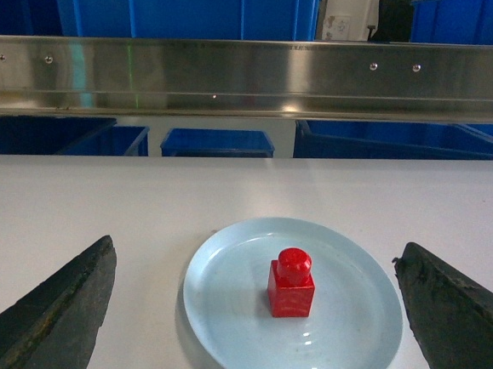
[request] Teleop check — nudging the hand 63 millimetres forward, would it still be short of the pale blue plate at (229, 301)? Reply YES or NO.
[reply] YES.
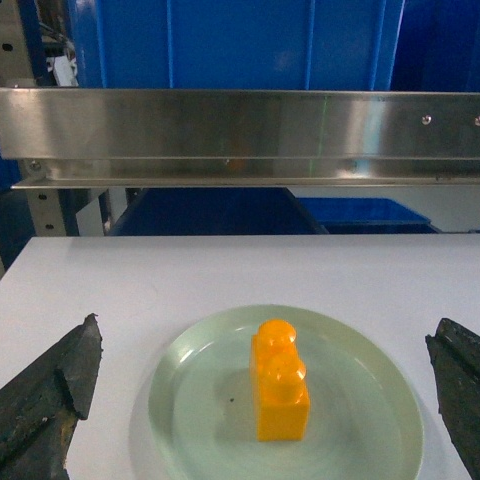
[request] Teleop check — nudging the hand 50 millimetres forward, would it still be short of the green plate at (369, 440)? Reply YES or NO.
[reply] YES.
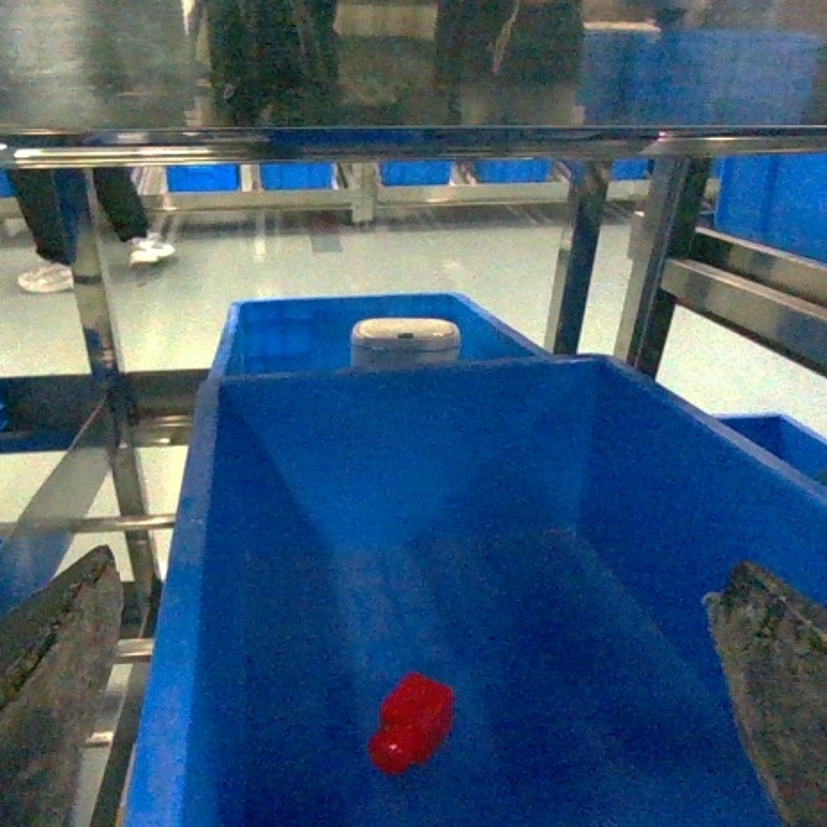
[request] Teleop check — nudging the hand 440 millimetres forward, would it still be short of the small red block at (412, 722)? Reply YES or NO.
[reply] NO.
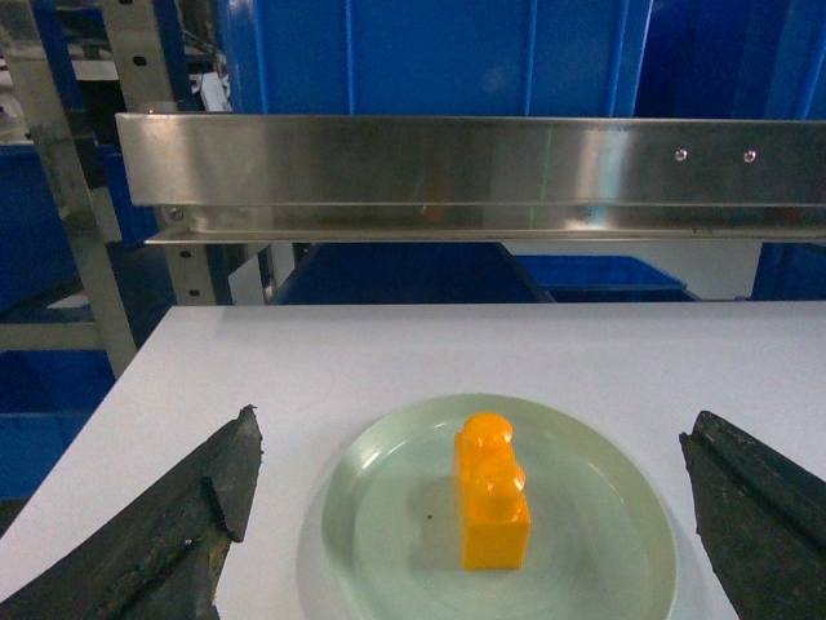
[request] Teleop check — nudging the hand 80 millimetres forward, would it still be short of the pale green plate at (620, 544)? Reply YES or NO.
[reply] YES.
